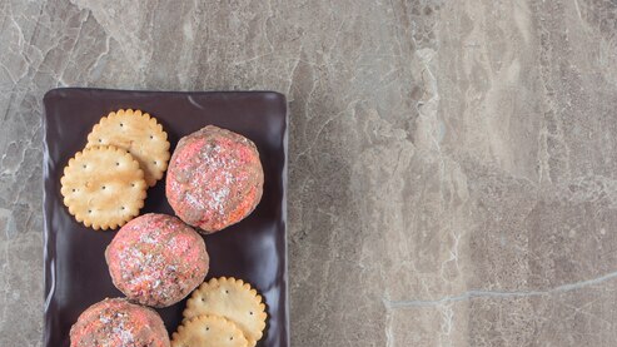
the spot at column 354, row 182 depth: 36.2 inches
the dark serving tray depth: 34.2 inches
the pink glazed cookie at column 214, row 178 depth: 32.5 inches
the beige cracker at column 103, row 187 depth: 33.6 inches
